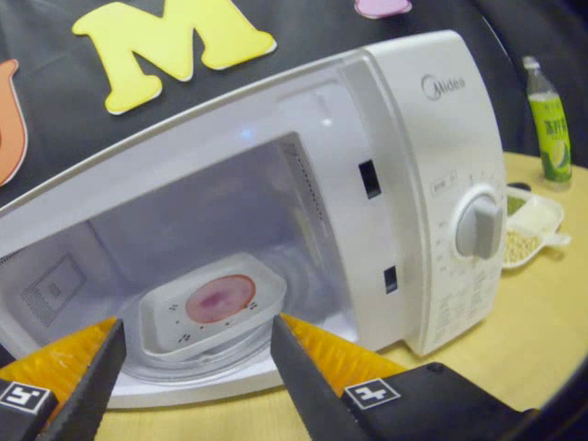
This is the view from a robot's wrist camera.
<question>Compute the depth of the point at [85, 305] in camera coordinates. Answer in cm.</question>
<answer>31.1</answer>
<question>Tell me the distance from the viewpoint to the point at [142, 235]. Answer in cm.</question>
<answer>45.6</answer>
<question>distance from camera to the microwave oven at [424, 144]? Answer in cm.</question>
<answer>13.8</answer>
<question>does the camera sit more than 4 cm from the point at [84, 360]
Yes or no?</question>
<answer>yes</answer>
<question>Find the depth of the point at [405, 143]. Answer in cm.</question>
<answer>13.7</answer>
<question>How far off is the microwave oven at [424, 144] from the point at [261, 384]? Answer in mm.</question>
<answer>232</answer>
